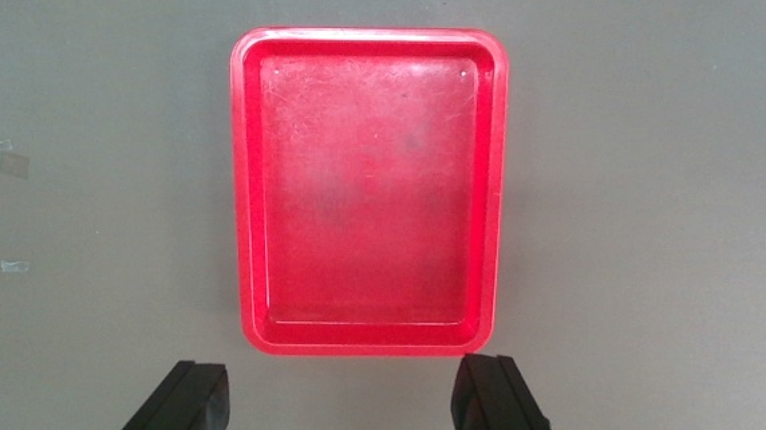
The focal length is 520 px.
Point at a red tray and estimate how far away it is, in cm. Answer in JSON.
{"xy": [370, 131], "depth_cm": 52.9}
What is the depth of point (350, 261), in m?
0.56
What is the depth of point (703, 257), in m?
0.56
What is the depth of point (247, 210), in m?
0.51
